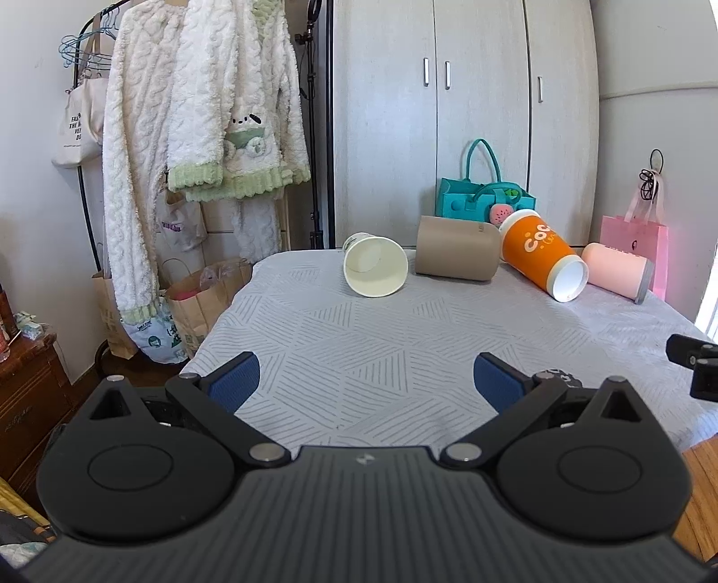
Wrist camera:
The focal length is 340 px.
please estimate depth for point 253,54 632 mm
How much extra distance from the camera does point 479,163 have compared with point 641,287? 703 mm
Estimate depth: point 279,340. 296 mm
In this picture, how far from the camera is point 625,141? 896 mm
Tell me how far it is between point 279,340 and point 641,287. 454 mm
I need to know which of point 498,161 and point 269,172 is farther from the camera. Point 498,161
